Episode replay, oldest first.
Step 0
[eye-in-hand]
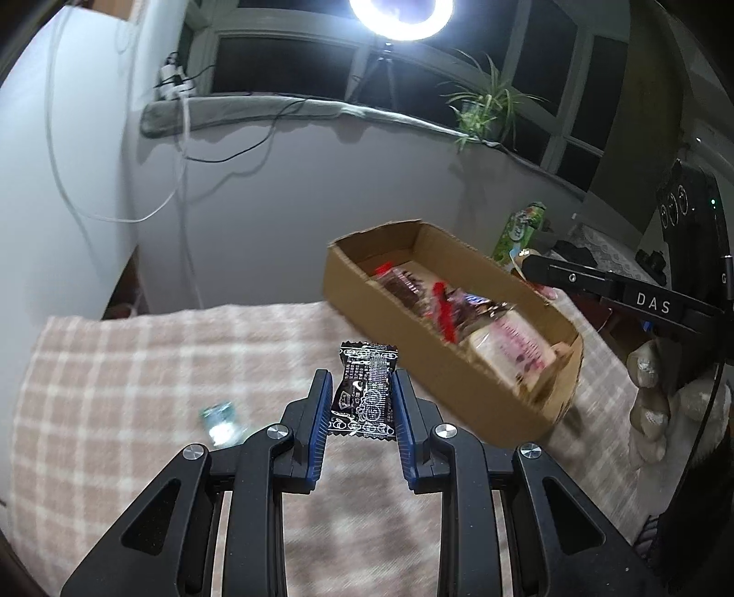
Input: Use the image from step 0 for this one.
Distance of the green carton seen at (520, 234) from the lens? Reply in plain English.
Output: Somewhere near 32.5 in.
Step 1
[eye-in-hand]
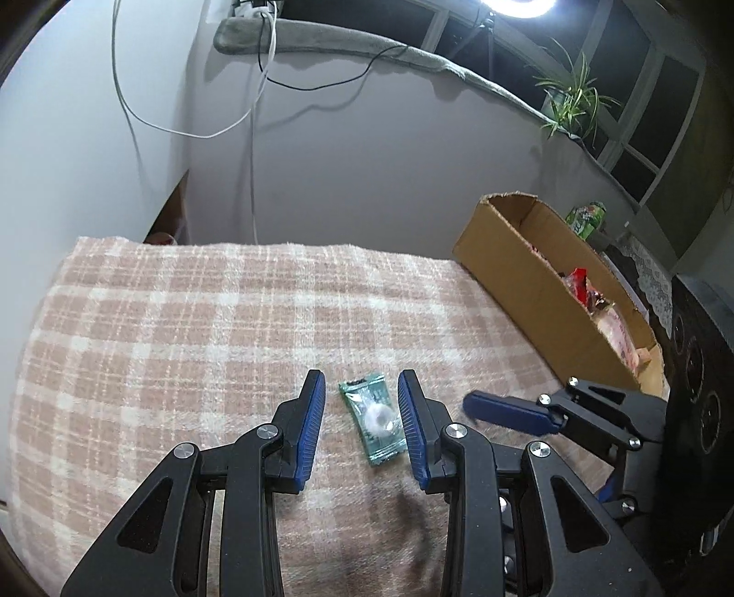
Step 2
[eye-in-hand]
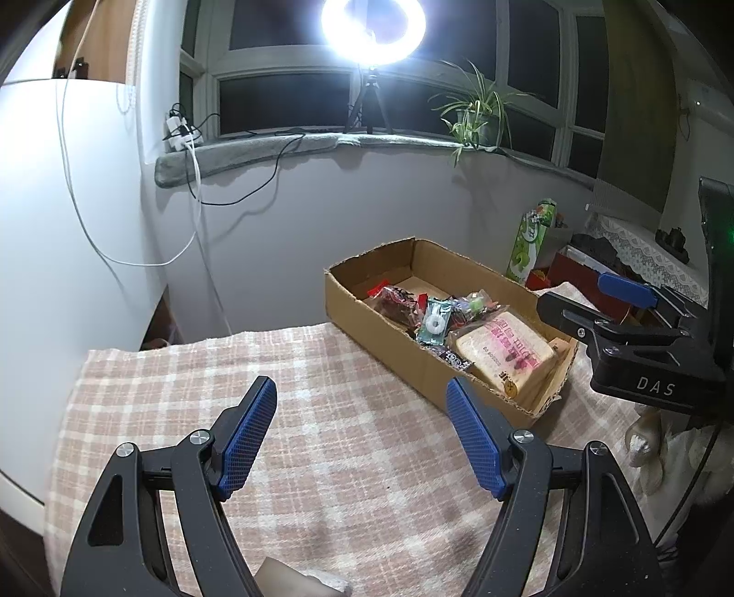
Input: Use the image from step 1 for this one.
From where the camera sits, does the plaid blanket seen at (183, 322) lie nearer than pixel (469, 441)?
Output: No.
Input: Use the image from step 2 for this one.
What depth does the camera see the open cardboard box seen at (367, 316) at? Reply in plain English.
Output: 10.3 in, roughly.
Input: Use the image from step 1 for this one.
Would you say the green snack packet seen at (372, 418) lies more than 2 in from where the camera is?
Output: Yes.
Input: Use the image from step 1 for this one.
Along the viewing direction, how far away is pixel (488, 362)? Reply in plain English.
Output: It's about 7.3 in away.
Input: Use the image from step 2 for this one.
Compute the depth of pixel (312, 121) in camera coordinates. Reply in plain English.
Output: Looks like 45.3 in.
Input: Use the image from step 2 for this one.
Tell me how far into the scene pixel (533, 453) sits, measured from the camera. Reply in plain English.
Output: Around 2.4 in.
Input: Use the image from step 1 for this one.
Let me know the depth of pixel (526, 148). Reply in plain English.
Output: Looks like 21.5 in.
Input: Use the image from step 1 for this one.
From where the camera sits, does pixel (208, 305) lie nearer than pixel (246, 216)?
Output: Yes.
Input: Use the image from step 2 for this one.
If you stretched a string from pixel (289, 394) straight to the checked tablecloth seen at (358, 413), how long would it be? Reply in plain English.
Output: Straight line: 2.6 in.
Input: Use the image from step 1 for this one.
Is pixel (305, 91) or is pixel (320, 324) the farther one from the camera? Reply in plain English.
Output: That would be pixel (305, 91).
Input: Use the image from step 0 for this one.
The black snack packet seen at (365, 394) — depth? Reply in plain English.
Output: Around 4.5 in.
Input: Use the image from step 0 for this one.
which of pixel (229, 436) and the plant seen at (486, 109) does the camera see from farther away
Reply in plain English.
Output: The plant seen at (486, 109) is more distant.
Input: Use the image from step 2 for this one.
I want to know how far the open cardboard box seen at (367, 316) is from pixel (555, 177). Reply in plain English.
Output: They're about 38.9 in apart.
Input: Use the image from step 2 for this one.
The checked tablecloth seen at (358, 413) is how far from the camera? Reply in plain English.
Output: Roughly 9.3 in.
